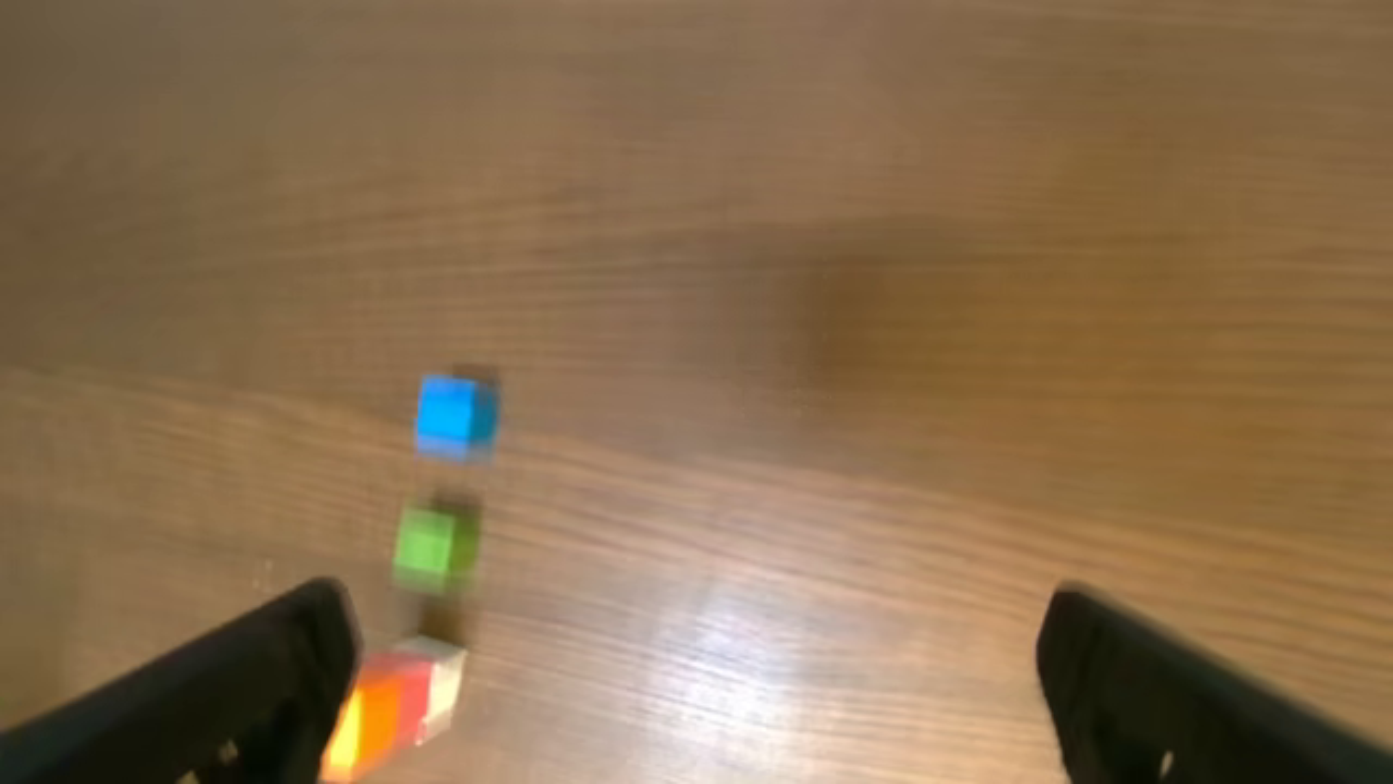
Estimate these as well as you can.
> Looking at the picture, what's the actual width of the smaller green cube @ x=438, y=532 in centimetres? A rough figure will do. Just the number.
4
